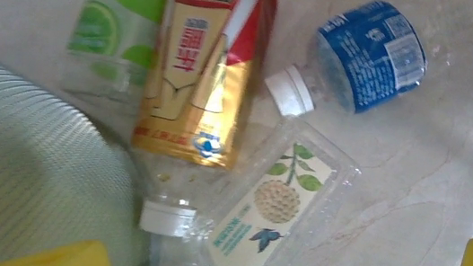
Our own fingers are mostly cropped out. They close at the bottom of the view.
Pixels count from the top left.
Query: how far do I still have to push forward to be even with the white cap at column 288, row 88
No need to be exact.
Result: Around 13 cm
